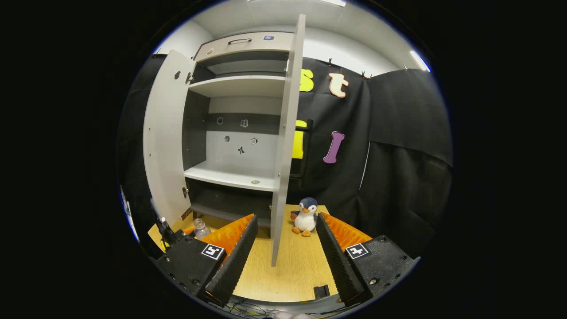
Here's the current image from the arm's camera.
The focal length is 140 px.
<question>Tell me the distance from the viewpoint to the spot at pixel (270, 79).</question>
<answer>37 centimeters.</answer>
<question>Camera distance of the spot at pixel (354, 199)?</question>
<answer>117 centimeters.</answer>
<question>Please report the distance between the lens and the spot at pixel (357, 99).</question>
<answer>85 centimeters.</answer>
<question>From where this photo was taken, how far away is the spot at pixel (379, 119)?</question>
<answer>83 centimeters.</answer>
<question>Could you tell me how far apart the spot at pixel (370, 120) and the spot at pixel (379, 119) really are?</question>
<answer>10 centimeters.</answer>
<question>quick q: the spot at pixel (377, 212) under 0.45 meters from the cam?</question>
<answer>No.</answer>
